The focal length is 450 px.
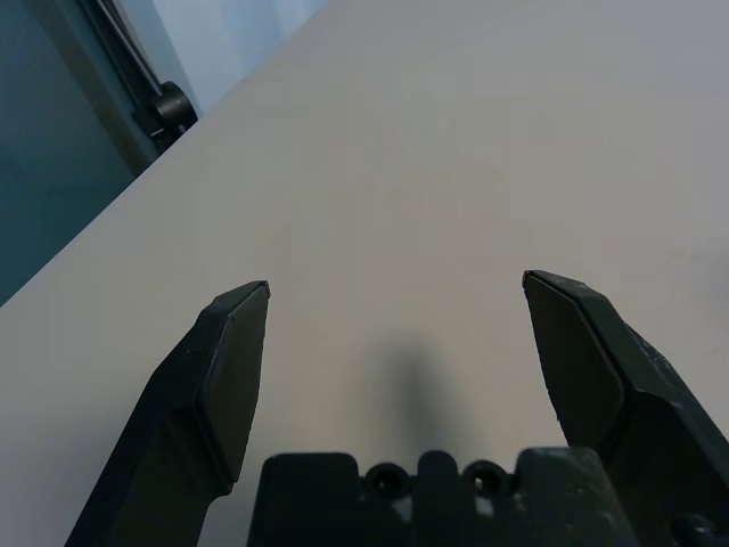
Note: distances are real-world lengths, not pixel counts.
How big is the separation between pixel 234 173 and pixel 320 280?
0.467ft

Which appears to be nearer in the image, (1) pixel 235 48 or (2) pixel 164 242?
(2) pixel 164 242

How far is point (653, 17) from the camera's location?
41.1 centimetres

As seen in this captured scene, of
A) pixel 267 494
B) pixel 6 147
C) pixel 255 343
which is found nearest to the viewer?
pixel 267 494

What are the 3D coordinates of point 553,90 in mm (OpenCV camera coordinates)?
(138, -138, 333)

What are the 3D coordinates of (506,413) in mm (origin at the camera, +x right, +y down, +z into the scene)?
(48, 47, 153)

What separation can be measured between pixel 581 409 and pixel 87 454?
17.1cm

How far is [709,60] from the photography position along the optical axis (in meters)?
0.327

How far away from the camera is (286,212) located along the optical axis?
26.8 cm

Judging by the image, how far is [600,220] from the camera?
8.60 inches

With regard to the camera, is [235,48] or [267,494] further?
[235,48]

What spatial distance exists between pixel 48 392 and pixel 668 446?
0.223 metres

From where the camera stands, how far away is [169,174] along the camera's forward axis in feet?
1.090

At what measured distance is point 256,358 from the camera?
4.32 inches

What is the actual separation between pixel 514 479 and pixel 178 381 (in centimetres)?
5.7

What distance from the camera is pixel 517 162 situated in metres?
0.267

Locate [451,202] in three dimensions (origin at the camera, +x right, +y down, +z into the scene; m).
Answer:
(0.047, -0.041, 0.249)

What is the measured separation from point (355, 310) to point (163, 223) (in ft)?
0.508

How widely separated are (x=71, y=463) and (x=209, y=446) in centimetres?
12.5

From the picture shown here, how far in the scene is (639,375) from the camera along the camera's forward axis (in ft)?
0.252

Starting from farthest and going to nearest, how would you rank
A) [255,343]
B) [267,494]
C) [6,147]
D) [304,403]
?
[6,147] → [304,403] → [255,343] → [267,494]

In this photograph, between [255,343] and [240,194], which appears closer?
[255,343]

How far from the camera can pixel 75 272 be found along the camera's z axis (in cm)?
25.7
